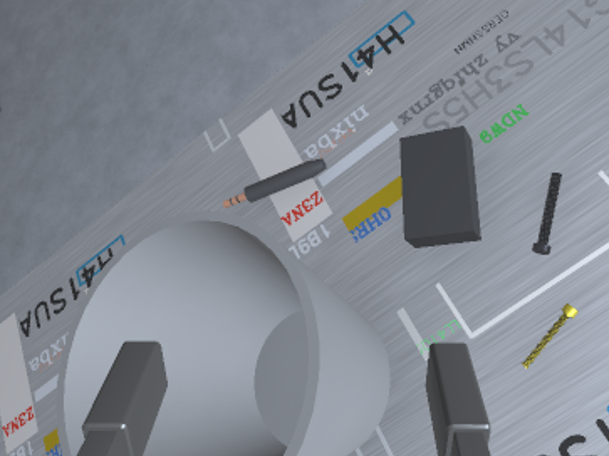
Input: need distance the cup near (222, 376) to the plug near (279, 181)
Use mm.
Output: 86
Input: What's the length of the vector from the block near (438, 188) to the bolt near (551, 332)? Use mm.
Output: 64
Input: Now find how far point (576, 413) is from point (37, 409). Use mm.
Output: 251
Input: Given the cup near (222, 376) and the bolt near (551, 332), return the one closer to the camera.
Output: bolt
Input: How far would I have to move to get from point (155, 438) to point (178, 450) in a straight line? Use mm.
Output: 9
